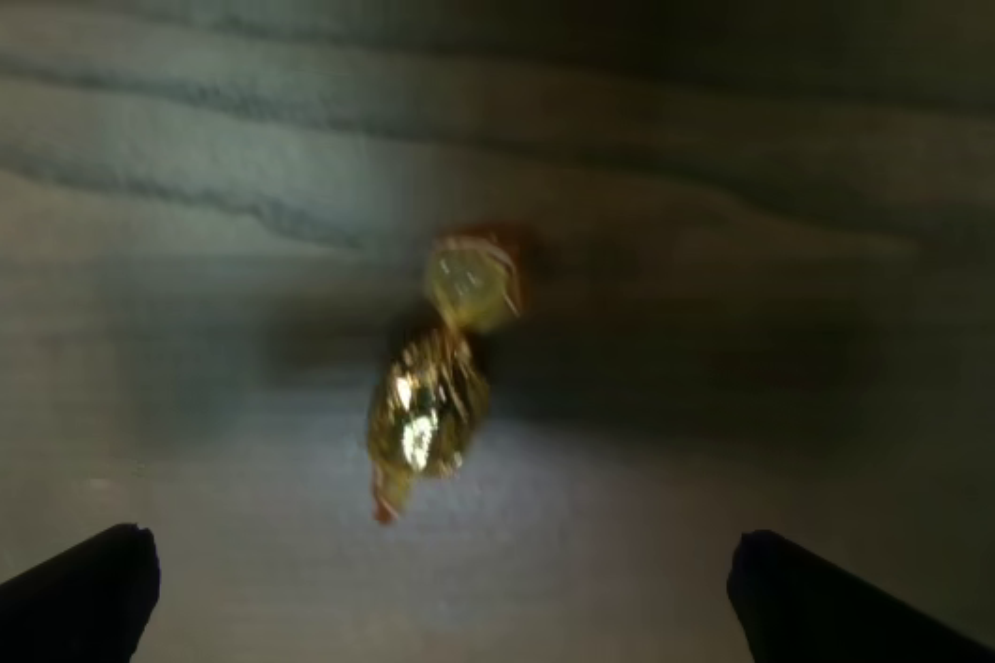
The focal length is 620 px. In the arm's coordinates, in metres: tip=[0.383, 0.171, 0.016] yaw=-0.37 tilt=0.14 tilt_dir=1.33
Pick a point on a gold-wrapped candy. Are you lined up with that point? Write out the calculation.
Gold-wrapped candy: pixel (432, 385)
Where the gripper would land: (455, 472)
Offset right in the picture ≈ -0.005 m
Offset up in the picture ≈ 0.018 m
Picture right, in the arm's axes = (cos(yaw), sin(yaw)) = (cos(-0.37), sin(-0.37)) = (0.932, -0.362)
Picture up, in the arm's axes = (-sin(yaw), cos(yaw)) = (0.362, 0.932)
Move = offset right * picture right + offset up * picture up = -0.005 * (0.932, -0.362) + 0.018 * (0.362, 0.932) = (0.002, 0.019) m
Goal = tip + move = (0.383, 0.171) + (0.002, 0.019) = (0.385, 0.190) m
Distance to move = sqrt(0.002^2 + 0.019^2) = 0.019 m
Lined up (within 0.02 m)? 0.019 < 0.02, so yes
